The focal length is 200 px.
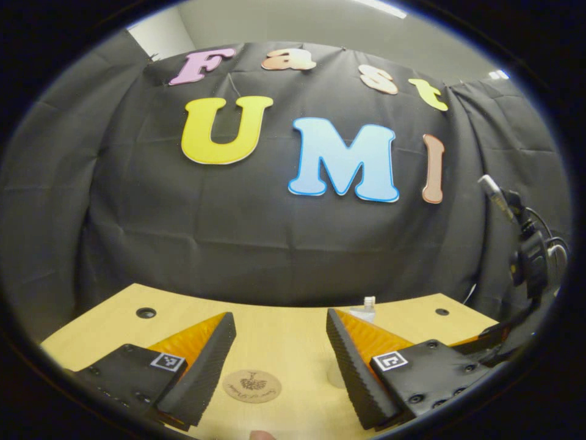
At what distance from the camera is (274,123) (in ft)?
2.144

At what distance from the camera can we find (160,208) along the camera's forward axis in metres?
0.594

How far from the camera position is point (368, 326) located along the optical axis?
10.7 centimetres

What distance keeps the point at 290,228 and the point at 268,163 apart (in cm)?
26.6

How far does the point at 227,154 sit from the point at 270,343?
67.2cm

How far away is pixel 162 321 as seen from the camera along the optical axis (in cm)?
34.1

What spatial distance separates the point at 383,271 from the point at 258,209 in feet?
1.738

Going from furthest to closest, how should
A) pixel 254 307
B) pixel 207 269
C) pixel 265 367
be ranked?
pixel 207 269
pixel 254 307
pixel 265 367

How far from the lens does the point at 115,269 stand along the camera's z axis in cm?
54.9

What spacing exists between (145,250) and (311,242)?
62.6cm

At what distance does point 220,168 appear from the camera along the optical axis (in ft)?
2.064

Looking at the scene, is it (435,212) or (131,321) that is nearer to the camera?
(131,321)

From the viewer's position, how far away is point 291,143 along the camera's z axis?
653 millimetres

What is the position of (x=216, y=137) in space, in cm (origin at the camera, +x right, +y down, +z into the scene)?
(-28.2, -35.4, 63.5)

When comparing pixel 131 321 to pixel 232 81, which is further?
pixel 232 81

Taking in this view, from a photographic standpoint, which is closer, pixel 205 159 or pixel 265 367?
pixel 265 367

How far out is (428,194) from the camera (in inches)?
25.85

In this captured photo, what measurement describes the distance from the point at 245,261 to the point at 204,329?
54.5 centimetres

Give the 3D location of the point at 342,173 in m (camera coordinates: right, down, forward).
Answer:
(0.176, -0.186, 0.654)

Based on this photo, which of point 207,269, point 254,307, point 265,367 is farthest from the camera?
point 207,269

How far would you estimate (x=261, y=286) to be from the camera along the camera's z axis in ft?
2.088

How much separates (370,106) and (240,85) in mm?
566

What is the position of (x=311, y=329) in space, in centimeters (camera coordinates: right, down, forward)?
(5.4, 32.1, 43.1)
